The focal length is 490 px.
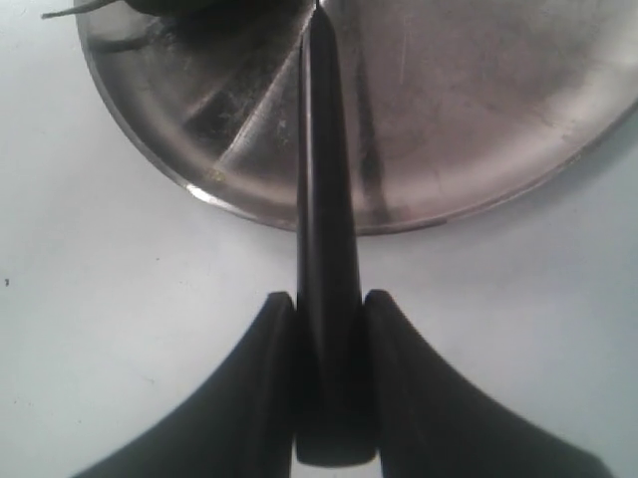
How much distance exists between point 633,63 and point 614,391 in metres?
0.120

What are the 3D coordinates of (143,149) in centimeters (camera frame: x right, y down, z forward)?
(-7.7, -3.0, 21.8)

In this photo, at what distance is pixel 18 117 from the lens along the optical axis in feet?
0.806

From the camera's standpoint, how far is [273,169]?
20.7 centimetres

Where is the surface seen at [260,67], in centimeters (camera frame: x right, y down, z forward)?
(-2.5, -6.6, 21.6)

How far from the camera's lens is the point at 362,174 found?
20.0cm

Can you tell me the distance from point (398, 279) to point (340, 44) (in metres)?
0.103

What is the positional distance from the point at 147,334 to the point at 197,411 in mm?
152

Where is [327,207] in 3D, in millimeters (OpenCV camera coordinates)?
(3, -3, 125)

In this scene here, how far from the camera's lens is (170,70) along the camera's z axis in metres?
0.226

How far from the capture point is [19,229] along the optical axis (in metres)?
0.235

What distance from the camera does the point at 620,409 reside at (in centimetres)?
17.1

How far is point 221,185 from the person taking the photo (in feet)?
0.682

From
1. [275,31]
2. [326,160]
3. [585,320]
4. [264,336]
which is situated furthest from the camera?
[275,31]

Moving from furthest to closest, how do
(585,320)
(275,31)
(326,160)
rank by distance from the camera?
(275,31) > (585,320) > (326,160)

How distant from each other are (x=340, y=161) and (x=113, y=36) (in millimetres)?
156

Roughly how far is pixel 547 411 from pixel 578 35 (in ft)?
0.462

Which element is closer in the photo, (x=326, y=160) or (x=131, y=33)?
(x=326, y=160)

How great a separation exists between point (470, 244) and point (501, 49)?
0.258ft

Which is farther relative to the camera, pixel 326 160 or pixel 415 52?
pixel 415 52

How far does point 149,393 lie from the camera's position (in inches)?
8.15

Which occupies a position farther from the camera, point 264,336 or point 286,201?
point 286,201

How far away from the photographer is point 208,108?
0.219m
